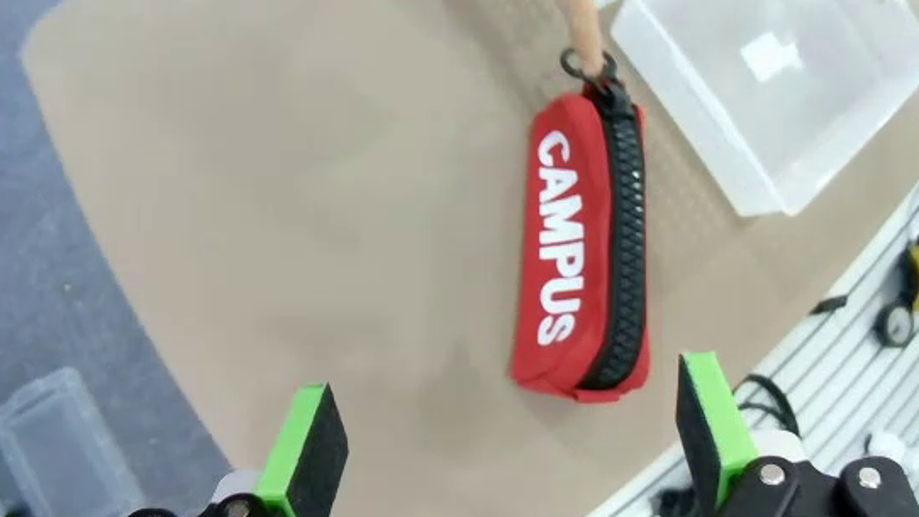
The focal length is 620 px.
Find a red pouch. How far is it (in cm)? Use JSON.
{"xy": [580, 343], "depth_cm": 35.4}
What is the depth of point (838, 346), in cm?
60.6
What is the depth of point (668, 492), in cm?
54.1
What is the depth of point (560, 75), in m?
0.482
